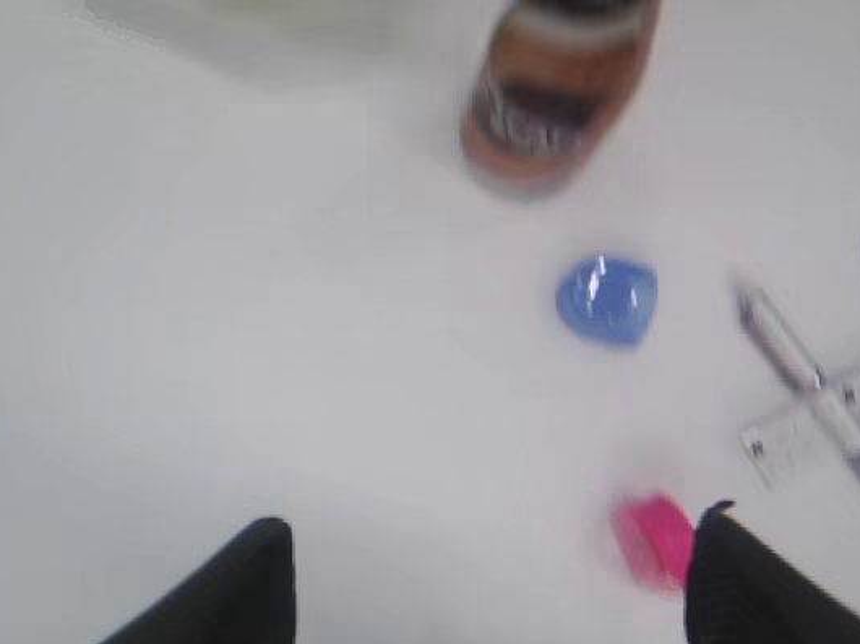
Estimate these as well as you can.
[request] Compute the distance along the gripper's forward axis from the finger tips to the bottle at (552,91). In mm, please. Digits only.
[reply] 179
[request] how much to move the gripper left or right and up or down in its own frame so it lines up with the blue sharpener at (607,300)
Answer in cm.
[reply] right: 4.9 and down: 2.1
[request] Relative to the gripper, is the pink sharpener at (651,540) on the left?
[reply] Nope
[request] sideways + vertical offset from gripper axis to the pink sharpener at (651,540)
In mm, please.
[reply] right: 60 and down: 92
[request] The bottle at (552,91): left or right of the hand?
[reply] right
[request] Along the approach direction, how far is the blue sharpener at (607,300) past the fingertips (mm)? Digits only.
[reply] 212
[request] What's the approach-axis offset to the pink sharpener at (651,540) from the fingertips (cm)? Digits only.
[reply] 14.7
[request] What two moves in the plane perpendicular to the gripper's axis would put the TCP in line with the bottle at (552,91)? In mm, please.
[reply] right: 21 and up: 61
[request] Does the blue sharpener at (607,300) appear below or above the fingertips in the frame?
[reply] Above
